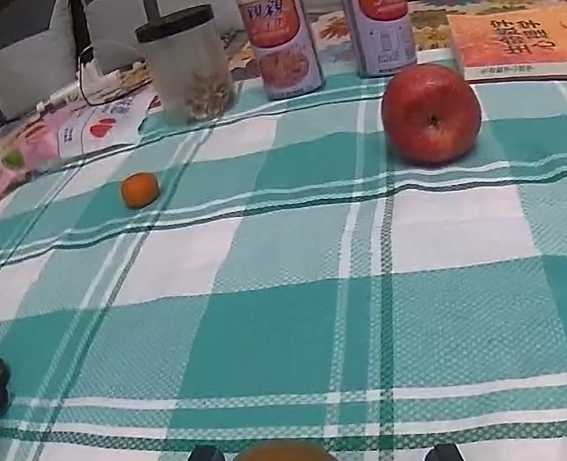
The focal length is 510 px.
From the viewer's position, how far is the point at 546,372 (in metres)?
0.18

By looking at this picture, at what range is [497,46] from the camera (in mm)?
437

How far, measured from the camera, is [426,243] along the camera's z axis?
0.27 meters

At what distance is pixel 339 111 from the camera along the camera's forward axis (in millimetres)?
449

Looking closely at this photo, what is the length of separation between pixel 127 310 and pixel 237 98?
339 millimetres

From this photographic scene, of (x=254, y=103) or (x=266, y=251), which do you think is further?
(x=254, y=103)

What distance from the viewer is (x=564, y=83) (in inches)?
15.59

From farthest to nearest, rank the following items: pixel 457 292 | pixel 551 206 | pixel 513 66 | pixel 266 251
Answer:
1. pixel 513 66
2. pixel 266 251
3. pixel 551 206
4. pixel 457 292

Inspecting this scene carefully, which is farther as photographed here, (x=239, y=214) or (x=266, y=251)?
(x=239, y=214)

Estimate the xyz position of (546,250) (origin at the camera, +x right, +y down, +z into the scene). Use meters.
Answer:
(0.134, 0.006, 0.235)

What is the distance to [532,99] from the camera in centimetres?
38.0

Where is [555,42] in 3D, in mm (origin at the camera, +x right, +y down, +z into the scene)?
(256, -197, 422)

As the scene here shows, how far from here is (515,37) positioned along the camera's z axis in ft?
1.46

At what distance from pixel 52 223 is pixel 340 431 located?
371 mm

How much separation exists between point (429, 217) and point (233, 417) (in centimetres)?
15.7

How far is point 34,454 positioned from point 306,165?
0.27 metres

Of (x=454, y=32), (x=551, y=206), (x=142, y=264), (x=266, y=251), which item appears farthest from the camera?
(x=454, y=32)

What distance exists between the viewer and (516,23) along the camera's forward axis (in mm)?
475

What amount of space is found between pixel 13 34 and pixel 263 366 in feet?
5.36

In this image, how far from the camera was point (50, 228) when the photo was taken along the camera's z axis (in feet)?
1.47

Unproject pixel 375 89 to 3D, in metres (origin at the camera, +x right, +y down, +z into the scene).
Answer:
(0.086, -0.138, 0.472)

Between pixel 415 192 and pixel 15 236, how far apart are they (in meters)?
0.39

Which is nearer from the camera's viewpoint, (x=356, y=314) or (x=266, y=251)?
(x=356, y=314)
